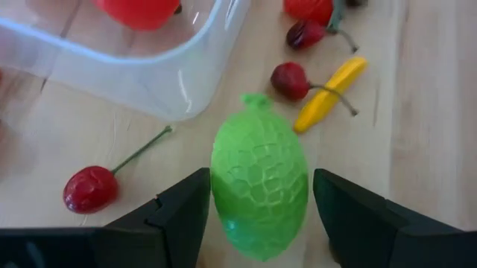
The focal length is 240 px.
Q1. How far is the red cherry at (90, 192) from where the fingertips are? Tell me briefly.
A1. About 84 mm from the red cherry at (90, 192).

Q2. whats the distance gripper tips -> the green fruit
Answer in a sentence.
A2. I'd put it at 17 mm.

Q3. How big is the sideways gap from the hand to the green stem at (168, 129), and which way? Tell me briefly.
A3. Probably 54 mm left.

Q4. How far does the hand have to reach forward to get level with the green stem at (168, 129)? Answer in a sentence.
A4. That'd be 41 mm.

